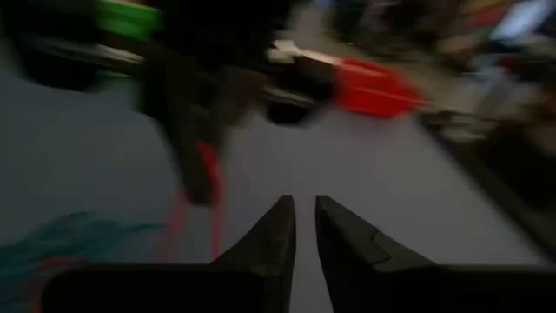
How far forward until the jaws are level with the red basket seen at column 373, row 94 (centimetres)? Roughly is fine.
Approx. 42 centimetres

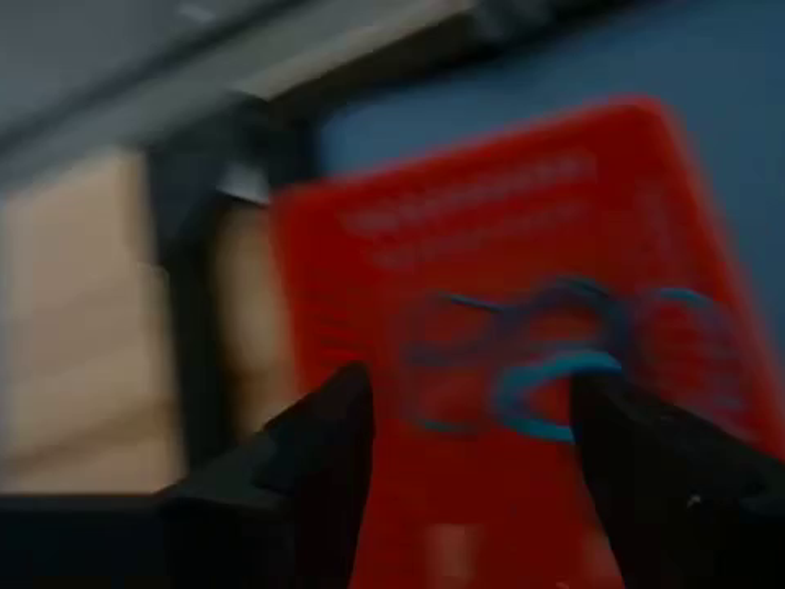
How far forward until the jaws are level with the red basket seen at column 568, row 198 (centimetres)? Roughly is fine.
Approx. 8 centimetres

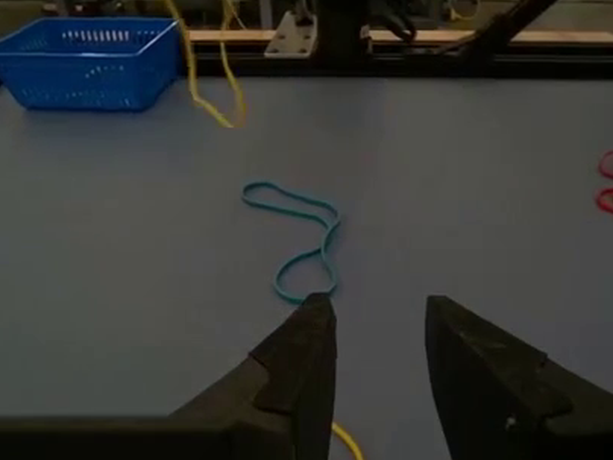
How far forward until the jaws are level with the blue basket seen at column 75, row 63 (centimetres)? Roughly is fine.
Approx. 35 centimetres

